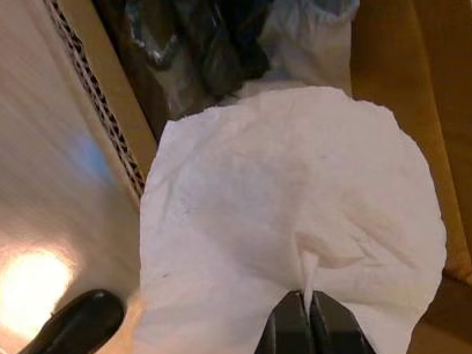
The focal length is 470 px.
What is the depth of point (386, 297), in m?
0.128
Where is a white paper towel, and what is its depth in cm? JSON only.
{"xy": [279, 190], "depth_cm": 11.7}
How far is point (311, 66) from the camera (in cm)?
38.5
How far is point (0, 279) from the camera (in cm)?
57.4
